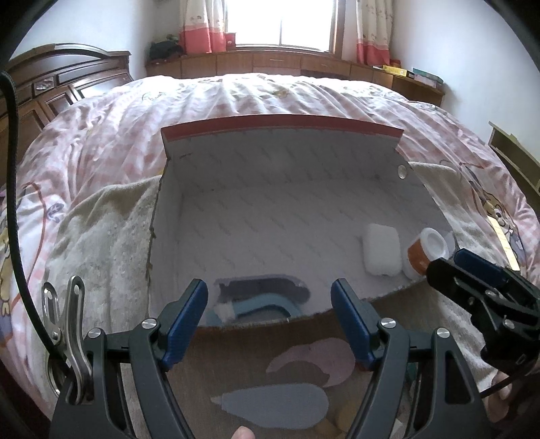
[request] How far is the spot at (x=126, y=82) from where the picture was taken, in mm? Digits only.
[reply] 1008
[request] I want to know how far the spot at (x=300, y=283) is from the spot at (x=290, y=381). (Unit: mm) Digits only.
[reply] 84
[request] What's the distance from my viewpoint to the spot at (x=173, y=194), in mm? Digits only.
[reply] 197
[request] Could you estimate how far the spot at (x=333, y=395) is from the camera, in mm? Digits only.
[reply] 119
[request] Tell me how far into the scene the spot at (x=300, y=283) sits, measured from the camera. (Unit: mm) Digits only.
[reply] 174
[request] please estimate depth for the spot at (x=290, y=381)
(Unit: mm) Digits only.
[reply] 127
